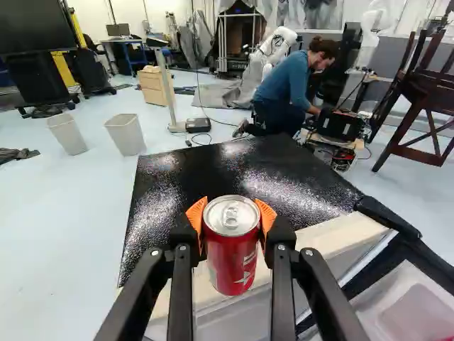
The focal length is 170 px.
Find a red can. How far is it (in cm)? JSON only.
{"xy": [230, 216], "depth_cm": 16.4}
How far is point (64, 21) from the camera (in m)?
2.246
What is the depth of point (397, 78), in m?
1.757
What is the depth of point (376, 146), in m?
2.137
